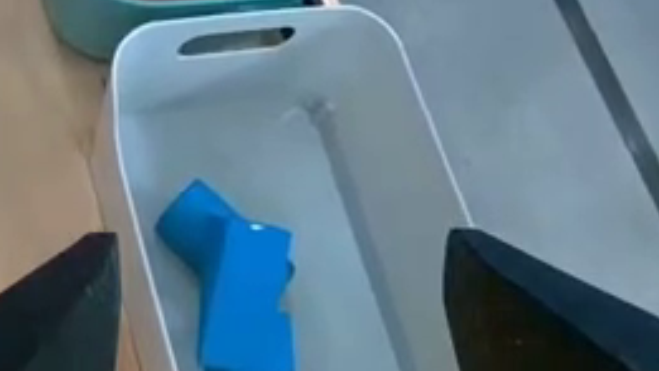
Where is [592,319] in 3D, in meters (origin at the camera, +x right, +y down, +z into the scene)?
(0.024, 0.012, 0.082)

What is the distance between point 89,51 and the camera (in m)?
0.385

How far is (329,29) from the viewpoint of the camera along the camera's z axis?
38.1cm

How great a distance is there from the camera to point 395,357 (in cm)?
41.3

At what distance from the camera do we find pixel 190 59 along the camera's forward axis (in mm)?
363

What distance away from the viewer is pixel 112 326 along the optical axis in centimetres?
9.7

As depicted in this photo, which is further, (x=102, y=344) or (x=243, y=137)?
(x=243, y=137)

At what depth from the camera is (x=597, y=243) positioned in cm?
172.3

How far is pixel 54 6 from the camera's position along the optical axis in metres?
0.369

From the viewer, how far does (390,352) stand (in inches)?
16.26

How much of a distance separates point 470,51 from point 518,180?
0.288m

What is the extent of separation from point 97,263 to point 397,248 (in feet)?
1.029

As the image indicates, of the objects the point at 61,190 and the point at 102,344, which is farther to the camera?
the point at 61,190

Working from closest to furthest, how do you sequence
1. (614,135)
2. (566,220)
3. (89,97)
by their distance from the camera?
(89,97)
(566,220)
(614,135)

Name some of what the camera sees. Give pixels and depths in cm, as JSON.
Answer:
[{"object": "white bin", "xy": [402, 147], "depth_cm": 38.8}]

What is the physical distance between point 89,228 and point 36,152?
44mm

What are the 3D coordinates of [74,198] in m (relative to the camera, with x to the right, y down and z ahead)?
(-0.119, 0.006, 0.373)

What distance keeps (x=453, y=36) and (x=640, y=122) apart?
0.488 m
